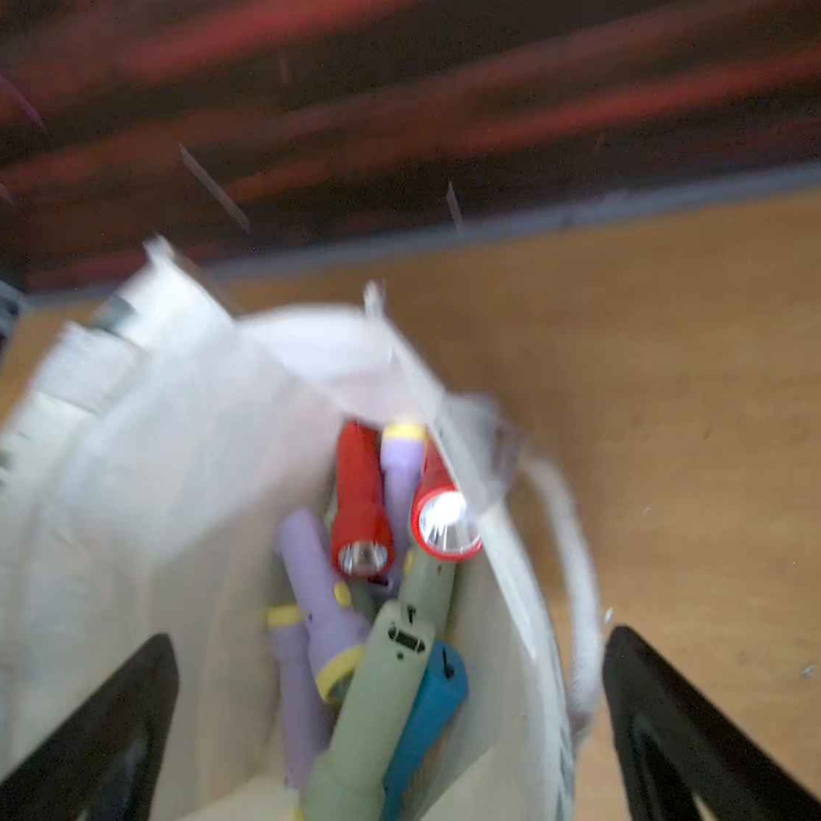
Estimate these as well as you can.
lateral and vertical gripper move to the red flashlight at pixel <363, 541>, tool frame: left 0.3 in, down 6.5 in
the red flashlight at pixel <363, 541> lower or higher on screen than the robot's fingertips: higher
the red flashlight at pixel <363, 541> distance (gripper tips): 10.3 in
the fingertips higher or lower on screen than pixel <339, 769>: higher
